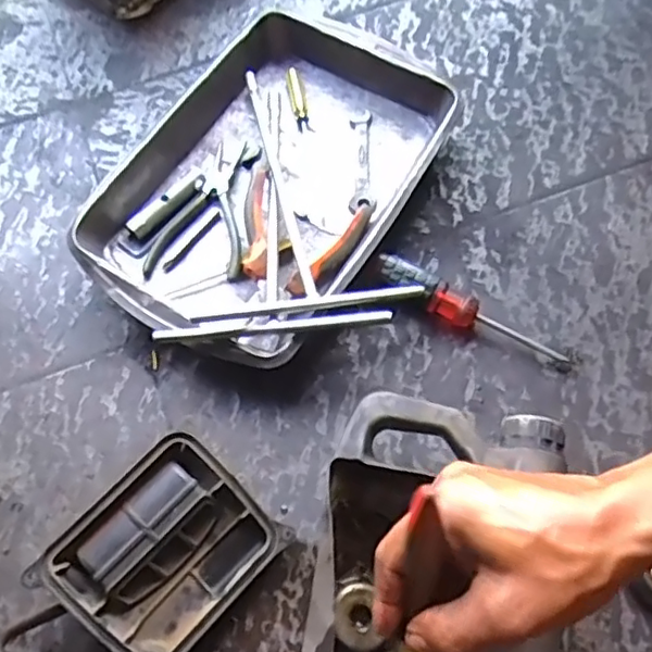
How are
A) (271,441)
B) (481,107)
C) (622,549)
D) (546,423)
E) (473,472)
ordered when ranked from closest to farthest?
(622,549) → (473,472) → (546,423) → (271,441) → (481,107)

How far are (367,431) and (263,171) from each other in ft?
0.88

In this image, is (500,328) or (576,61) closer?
(500,328)

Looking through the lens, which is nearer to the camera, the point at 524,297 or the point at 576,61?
the point at 524,297

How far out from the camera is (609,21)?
2.261 ft

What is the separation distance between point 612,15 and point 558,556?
2.045 ft

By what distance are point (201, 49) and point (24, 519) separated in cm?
50.8

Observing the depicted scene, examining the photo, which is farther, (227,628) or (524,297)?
(524,297)

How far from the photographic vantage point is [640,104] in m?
0.66

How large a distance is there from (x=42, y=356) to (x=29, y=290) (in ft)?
0.23

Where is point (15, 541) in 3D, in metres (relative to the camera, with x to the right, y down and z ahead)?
(-0.250, 0.173, 0.527)

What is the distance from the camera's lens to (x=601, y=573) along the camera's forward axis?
0.28 m

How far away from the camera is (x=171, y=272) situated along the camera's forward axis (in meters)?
0.61

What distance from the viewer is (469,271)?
0.60 meters

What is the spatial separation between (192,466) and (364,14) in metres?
0.52

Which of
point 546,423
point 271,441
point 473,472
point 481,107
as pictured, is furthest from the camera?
point 481,107

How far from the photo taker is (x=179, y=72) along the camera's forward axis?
0.71 metres

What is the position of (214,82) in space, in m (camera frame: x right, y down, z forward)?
(-0.112, -0.245, 0.659)

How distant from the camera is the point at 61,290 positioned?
2.005 feet

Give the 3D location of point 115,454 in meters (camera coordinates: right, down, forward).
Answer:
(-0.176, 0.108, 0.548)

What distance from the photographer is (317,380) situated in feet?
1.85

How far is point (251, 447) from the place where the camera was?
547 mm

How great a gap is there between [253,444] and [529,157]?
0.38 meters
